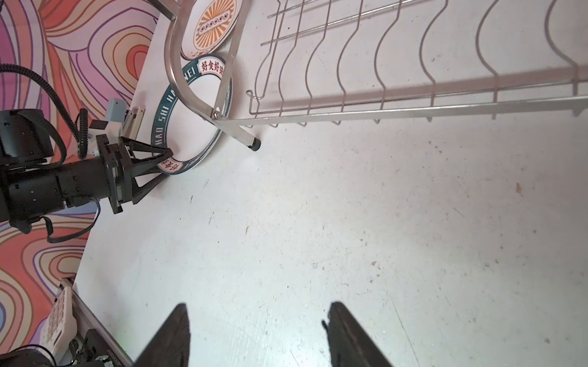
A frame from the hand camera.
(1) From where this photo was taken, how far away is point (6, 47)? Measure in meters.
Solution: Approximately 0.431 meters.
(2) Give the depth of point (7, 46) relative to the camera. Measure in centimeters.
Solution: 43.1 centimeters from the camera.
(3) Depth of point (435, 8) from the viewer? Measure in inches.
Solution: Around 10.5 inches.
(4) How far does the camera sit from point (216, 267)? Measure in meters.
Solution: Somewhere near 0.334 meters.
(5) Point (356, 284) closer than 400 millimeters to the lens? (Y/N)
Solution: Y.
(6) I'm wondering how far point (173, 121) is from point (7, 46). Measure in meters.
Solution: Best guess: 0.378 meters.
